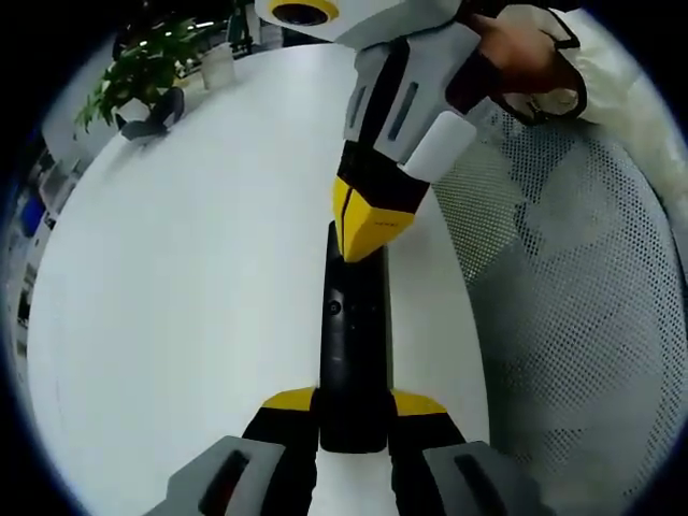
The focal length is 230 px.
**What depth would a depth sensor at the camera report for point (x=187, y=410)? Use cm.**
~10.7 cm

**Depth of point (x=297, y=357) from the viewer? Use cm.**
~13.2 cm

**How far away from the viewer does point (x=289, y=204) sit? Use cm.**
~18.1 cm

